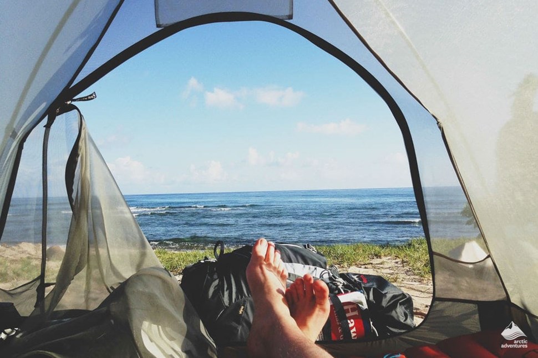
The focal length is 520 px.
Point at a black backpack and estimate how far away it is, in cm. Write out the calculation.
Location: (237, 303)
Edge pixels: (181, 285), (412, 303)
Apparent span = √((412 - 181)² + (303 - 285)²) = 232 px
Actual span ≈ 68.0 cm
Distance = focal length · actual span / apparent span = 520 · 68.0 / 232 = 152.4 cm
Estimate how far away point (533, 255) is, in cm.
143.2
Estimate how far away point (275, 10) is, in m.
1.522
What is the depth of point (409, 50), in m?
1.449
